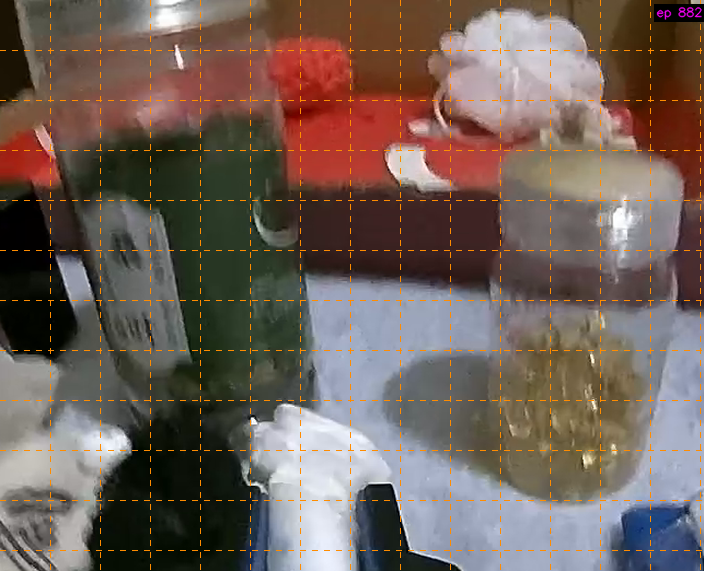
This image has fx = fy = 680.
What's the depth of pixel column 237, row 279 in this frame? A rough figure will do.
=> Pixel column 237, row 279 sits about 15 cm away.
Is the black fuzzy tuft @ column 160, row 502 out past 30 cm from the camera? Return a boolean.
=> false
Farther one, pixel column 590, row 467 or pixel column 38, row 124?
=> It's pixel column 38, row 124.
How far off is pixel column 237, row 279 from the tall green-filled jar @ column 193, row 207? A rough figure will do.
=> roughly 2 cm
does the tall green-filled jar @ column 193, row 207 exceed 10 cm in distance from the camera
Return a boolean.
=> true
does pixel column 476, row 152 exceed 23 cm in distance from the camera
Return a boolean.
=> true
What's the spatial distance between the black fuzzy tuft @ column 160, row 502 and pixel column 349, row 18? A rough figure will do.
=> Best guess: 40 cm.
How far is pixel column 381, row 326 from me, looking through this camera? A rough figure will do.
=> The camera is 22 cm from pixel column 381, row 326.
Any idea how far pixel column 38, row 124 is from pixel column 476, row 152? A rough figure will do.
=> Around 24 cm, point to point.
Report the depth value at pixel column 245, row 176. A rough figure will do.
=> About 15 cm from the camera.
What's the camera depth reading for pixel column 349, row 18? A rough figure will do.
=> I'd estimate 46 cm.
